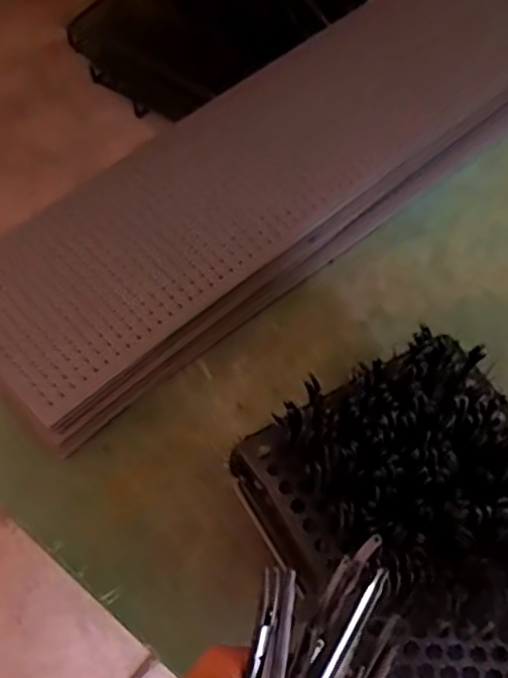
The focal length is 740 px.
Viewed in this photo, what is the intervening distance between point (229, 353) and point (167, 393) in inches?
2.12

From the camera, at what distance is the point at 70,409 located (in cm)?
46.4

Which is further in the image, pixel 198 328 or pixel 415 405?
pixel 198 328

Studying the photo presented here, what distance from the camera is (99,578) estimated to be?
433mm

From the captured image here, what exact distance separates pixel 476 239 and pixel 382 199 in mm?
78

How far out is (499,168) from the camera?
60.9 cm

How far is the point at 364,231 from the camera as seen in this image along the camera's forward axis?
57.5 cm

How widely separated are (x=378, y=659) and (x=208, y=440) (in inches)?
8.23

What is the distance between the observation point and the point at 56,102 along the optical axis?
149.2cm

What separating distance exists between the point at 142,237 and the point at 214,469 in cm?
16.6

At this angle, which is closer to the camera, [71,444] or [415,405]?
[415,405]

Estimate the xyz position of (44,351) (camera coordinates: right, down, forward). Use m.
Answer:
(-0.134, 0.009, 0.481)

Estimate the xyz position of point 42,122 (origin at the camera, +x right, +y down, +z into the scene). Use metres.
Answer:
(-0.402, -0.406, 1.488)

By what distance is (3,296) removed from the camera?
0.50 metres

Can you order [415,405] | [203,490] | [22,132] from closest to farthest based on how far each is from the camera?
[415,405] < [203,490] < [22,132]

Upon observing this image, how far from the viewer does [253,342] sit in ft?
1.73

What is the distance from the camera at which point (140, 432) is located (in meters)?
0.48

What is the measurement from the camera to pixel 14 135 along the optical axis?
1464mm

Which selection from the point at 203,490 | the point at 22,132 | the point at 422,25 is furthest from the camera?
the point at 22,132

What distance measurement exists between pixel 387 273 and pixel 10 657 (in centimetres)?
77.9

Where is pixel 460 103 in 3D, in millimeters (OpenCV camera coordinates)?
(158, -177, 591)

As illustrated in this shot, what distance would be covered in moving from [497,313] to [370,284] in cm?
9.5

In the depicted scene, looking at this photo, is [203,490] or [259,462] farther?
[203,490]
